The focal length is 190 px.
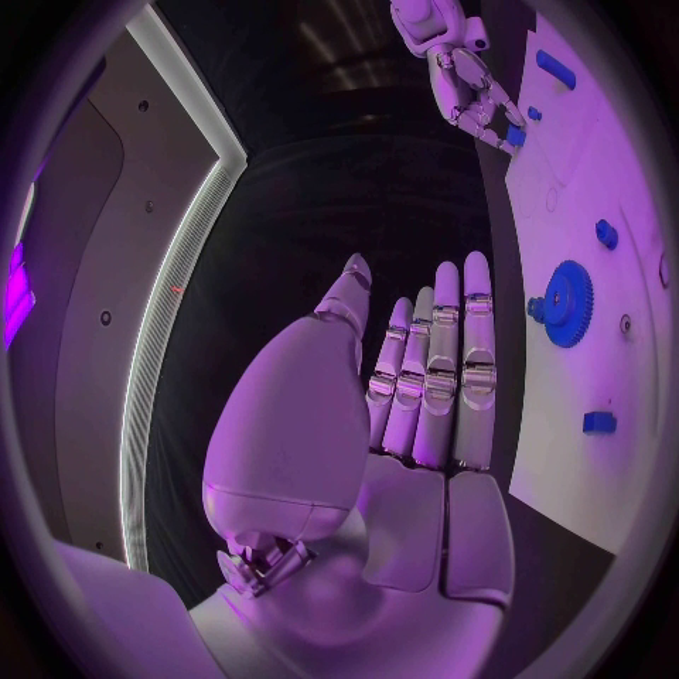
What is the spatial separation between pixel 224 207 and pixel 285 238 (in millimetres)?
699

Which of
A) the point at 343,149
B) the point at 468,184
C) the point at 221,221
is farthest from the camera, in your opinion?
the point at 221,221

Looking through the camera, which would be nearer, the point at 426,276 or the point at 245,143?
the point at 426,276

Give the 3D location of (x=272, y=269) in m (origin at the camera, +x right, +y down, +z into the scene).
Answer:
(-0.289, -0.226, 0.724)

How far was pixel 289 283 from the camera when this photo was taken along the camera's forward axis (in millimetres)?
681

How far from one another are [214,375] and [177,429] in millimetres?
413

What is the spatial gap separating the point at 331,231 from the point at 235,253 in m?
0.520

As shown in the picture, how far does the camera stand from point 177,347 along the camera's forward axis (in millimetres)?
865

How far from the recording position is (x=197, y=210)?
91.3cm

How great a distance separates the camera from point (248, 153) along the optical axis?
1.041 metres

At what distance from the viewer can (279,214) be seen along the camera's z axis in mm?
786

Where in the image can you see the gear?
(569, 303)

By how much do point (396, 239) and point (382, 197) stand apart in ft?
0.556

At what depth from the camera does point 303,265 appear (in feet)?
2.224

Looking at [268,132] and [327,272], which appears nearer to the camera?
[327,272]

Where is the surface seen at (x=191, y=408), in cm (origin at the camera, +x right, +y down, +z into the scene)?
(-74.0, 26.5, 73.8)

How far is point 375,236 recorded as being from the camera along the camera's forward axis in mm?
611

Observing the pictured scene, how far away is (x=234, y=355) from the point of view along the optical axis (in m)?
0.703
